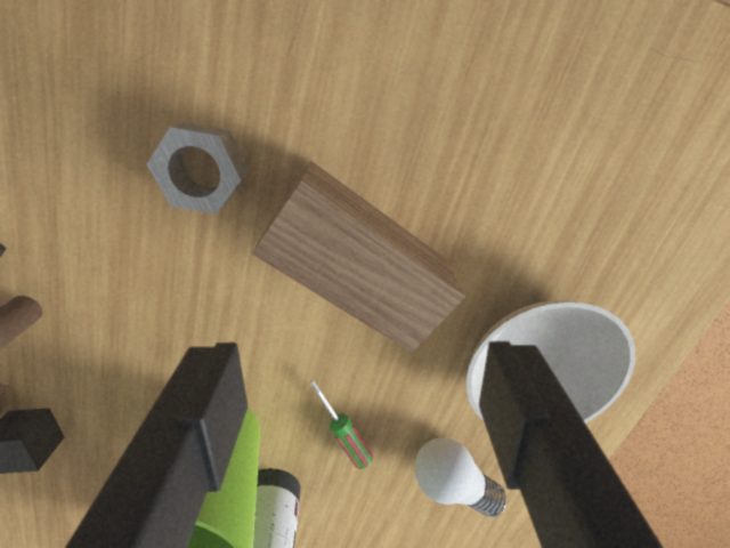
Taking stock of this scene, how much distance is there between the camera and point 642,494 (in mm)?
1674

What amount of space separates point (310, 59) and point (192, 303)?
0.511 ft

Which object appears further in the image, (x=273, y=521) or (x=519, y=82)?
(x=273, y=521)

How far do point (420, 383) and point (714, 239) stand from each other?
0.202m

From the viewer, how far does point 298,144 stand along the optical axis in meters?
0.215

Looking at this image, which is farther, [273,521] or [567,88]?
[273,521]

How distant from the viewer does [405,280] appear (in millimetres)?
199

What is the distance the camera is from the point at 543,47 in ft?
0.655

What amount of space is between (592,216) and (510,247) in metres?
0.049

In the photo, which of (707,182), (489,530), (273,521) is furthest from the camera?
(489,530)

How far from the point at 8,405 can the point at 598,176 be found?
40.7 cm

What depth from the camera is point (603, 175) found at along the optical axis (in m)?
0.228

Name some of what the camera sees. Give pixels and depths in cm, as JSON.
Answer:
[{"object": "block", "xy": [359, 259], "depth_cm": 19.3}, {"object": "bulb", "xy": [456, 477], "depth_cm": 27.6}, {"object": "nut", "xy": [178, 177], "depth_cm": 20.9}, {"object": "screwdriver", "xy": [347, 435], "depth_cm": 28.6}, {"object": "bowl", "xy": [569, 349], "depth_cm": 27.5}]

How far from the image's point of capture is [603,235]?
0.801ft

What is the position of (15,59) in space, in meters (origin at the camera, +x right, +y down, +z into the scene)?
(-0.165, -0.101, 0.194)

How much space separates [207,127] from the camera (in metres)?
0.208

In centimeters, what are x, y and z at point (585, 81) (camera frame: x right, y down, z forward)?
(11.1, -9.7, 20.7)

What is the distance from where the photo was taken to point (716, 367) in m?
1.393
